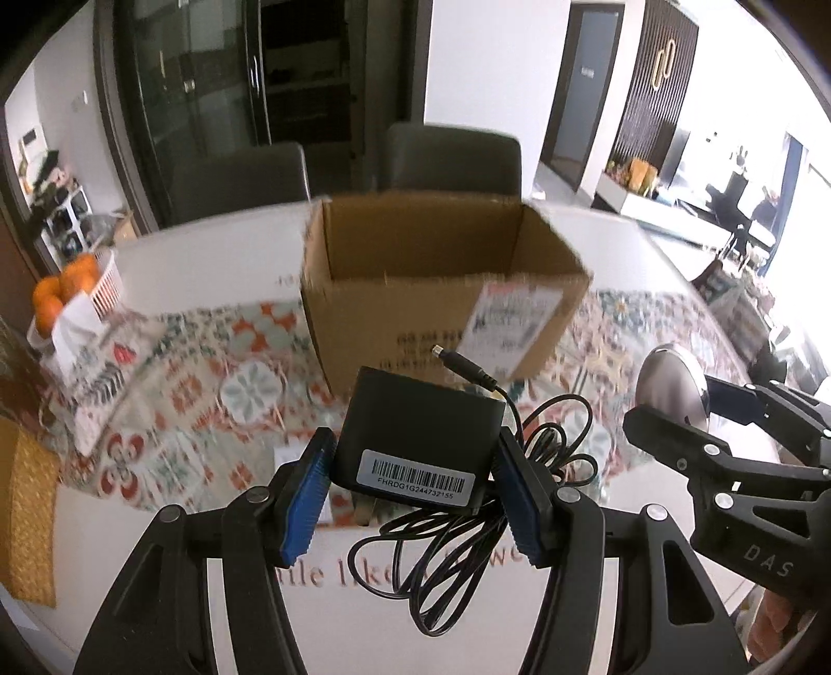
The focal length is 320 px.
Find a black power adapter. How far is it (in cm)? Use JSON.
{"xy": [416, 444], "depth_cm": 10.0}
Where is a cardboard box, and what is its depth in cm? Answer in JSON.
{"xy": [414, 254], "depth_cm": 36.8}
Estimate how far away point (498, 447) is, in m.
0.103
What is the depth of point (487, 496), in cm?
10.9
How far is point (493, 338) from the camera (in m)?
0.282
